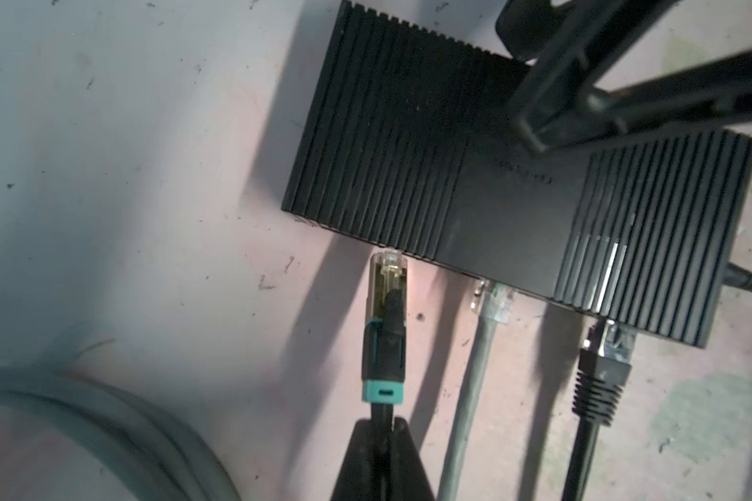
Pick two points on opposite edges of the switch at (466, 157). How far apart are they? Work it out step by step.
Real size: about 14.6 cm
Edges: (310, 106), (732, 244)
Apparent size = sqrt((732 - 310)^2 + (244 - 106)^2) = 444 px
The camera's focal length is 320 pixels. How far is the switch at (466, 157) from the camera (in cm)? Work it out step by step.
Distance from the camera = focal length * real size / apparent size = 320 * 14.6 / 444 = 10.5 cm
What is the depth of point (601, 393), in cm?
11.3
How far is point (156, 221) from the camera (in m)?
0.132
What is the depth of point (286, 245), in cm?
13.1
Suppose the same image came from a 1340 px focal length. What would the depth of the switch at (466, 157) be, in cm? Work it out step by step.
Distance from the camera = focal length * real size / apparent size = 1340 * 14.6 / 444 = 44.1 cm
